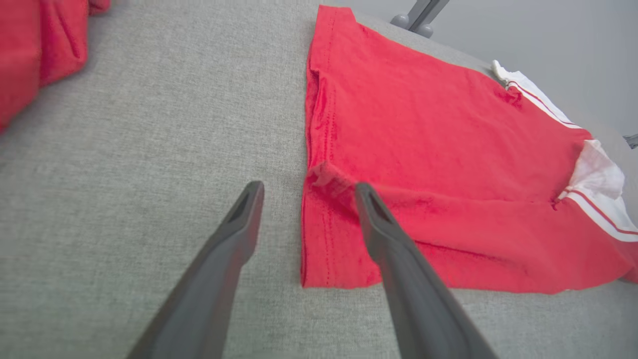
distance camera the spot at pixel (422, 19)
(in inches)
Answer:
22.1 in.
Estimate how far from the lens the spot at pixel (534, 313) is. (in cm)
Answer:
18.8 cm.
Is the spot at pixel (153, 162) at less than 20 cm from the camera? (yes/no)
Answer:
Yes.
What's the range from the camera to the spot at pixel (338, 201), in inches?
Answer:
6.4 in.
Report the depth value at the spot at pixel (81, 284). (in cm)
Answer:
11.1 cm.
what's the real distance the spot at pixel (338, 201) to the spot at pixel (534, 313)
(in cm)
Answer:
18.9 cm.
